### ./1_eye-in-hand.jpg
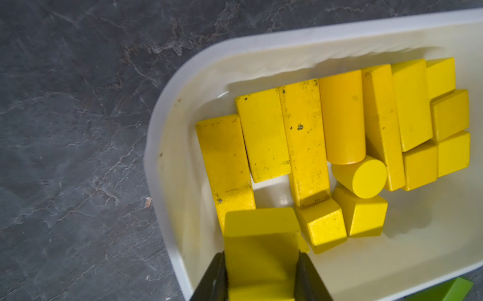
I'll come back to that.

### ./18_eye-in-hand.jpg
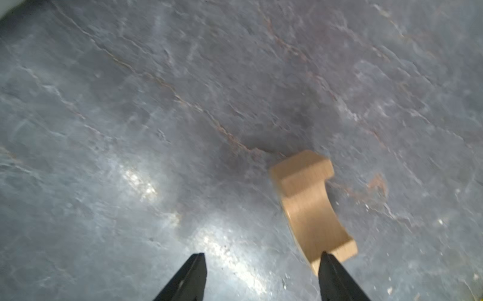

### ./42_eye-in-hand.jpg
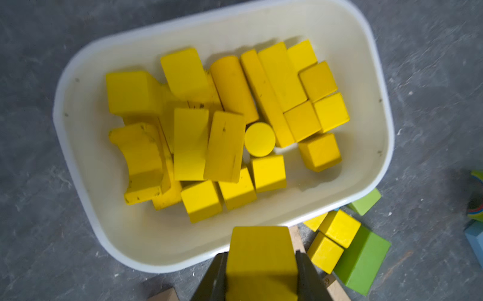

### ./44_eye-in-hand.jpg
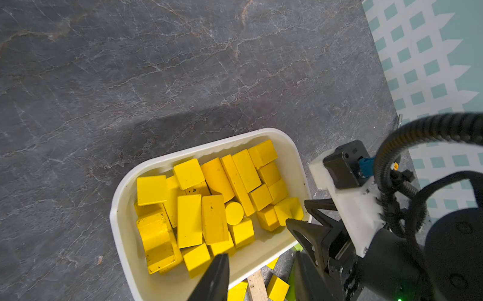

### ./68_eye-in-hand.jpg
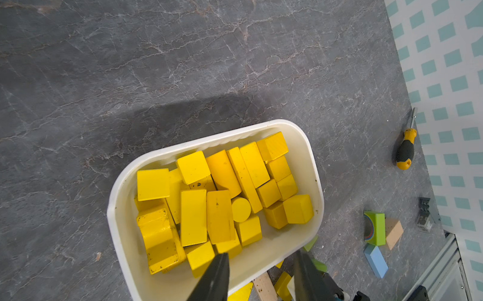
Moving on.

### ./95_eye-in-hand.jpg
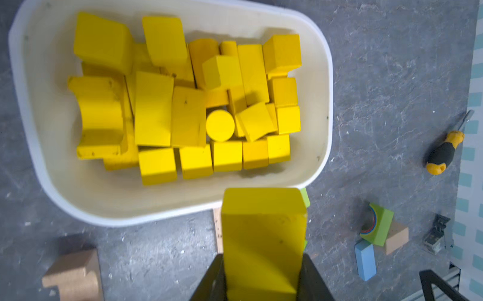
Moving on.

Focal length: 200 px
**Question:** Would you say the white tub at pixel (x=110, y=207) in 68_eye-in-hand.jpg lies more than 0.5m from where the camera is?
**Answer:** Nope.

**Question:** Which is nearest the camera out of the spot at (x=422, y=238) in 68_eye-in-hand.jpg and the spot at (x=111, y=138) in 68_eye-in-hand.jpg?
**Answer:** The spot at (x=111, y=138) in 68_eye-in-hand.jpg sits closer.

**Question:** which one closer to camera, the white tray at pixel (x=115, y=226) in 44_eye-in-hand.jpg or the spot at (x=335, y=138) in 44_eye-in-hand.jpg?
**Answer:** The white tray at pixel (x=115, y=226) in 44_eye-in-hand.jpg.

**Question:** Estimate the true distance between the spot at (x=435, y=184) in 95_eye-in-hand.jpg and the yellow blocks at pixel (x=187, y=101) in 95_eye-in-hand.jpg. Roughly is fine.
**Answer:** approx 0.52m

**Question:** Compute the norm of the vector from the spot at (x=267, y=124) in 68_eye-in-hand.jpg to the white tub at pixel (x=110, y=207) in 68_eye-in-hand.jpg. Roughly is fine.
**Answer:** They're about 0.18m apart.

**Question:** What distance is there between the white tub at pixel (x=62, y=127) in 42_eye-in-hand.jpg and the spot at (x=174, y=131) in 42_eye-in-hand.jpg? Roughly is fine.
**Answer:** I get 0.07m.

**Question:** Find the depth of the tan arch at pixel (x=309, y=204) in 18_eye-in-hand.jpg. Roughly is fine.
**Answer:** Approximately 0.13m.

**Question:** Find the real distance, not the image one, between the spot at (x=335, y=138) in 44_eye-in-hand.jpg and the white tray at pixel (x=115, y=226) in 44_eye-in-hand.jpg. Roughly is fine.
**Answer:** 0.41m or so.

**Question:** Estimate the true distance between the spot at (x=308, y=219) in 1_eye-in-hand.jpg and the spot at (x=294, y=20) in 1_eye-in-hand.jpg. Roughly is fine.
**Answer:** The distance is about 0.14m.

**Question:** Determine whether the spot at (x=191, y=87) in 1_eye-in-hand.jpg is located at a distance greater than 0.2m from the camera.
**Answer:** Nope.

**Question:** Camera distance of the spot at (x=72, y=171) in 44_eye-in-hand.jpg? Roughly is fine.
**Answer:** Somewhere near 0.26m.

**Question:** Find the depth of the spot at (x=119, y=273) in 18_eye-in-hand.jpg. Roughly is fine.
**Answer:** It's about 0.13m away.

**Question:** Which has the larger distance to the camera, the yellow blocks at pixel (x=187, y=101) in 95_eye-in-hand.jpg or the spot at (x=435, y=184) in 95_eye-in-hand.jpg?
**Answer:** I think the spot at (x=435, y=184) in 95_eye-in-hand.jpg.

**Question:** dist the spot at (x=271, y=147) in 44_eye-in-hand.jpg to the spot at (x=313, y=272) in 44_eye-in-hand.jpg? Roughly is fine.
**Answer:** Somewhere around 0.23m.

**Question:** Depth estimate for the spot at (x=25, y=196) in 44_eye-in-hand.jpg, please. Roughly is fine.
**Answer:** Estimated at 0.24m.

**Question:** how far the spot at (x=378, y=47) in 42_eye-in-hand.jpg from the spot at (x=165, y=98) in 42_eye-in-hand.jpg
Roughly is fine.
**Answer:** I'd say 0.24m.

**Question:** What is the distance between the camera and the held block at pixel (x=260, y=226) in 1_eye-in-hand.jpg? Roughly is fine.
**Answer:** 0.08m or so.

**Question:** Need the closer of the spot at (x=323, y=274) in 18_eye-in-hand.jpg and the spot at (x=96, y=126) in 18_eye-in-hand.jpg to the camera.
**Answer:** The spot at (x=323, y=274) in 18_eye-in-hand.jpg, I think.

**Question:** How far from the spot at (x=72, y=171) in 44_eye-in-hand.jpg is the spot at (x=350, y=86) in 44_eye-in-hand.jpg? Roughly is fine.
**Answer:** roughly 0.55m

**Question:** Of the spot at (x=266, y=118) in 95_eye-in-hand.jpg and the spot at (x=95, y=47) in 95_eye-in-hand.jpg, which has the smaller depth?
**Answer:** It looks like the spot at (x=95, y=47) in 95_eye-in-hand.jpg is nearer.

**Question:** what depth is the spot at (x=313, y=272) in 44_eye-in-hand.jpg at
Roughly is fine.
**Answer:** It's about 0.08m away.

